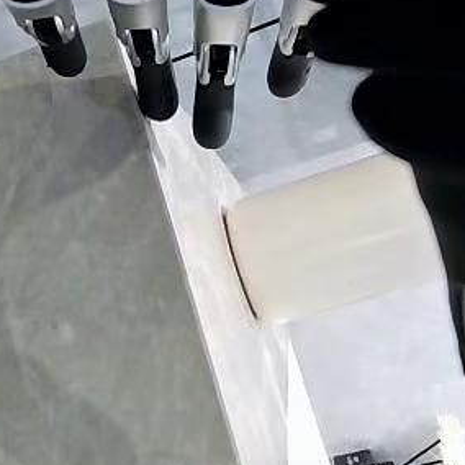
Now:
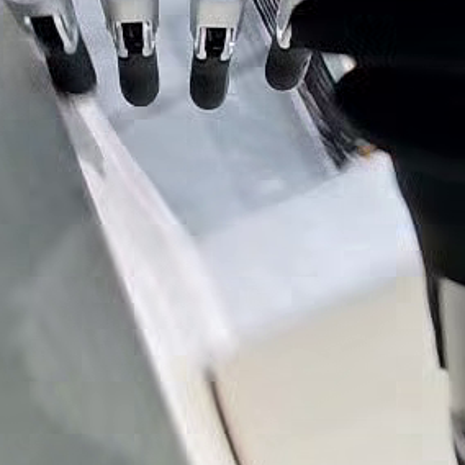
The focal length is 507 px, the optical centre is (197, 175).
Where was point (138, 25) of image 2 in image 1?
on the gripper
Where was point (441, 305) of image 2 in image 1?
on the gripper
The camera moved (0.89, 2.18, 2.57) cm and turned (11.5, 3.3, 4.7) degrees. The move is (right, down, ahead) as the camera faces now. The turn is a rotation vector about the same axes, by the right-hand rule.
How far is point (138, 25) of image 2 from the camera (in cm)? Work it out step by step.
Same point in image 1: it moves with the camera, so can't triangulate
Depth: about 14.6 cm
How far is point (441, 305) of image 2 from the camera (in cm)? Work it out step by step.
Same point in image 1: it moves with the camera, so can't triangulate
Depth: about 8.2 cm
